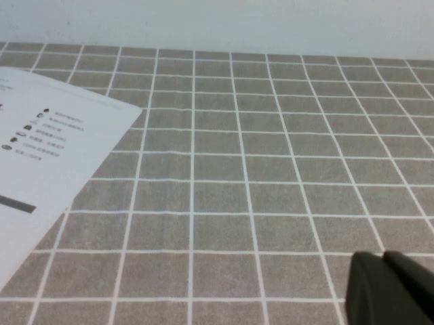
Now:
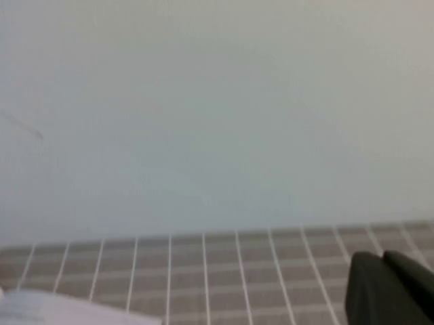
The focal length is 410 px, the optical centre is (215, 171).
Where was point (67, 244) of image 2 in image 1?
[44, 44]
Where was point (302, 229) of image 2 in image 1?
[300, 59]
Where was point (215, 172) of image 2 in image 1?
out of view
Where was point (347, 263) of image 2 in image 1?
[345, 85]
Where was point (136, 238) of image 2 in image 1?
[120, 46]
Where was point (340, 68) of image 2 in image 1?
out of view
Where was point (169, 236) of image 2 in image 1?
[157, 49]
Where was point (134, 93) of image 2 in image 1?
out of view
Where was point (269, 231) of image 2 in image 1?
[265, 57]
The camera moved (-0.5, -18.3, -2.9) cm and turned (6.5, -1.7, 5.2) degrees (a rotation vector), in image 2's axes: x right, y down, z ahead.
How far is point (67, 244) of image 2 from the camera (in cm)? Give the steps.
Same point in image 1: (44, 44)
Lens distortion: small
Without the rotation = (44, 44) rotated by (-6.5, 1.7, -5.2) degrees = (54, 109)
Disparity in y = 109 - 244 = -135 px
Pixels from centre = 109 - 171 = -62 px
Depth = (focal length · move down - pixels from centre · move ahead) / disparity = (410 · (-18.3) - (-62) · (-2.9)) / (-135) = (-7503 - 179.8) / (-135) = -7682.8 / (-135) = 56.9 cm
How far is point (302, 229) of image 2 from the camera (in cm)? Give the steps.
Same point in image 1: (300, 59)
Lens distortion: small
Without the rotation = (300, 59) rotated by (-6.5, 1.7, -5.2) degrees = (302, 100)
Disparity in y = 100 - 229 = -129 px
Pixels from centre = 100 - 171 = -71 px
Depth = (focal length · move down - pixels from centre · move ahead) / disparity = (410 · (-18.3) - (-71) · (-2.9)) / (-129) = (-7503 - 205.9) / (-129) = -7708.9 / (-129) = 59.8 cm
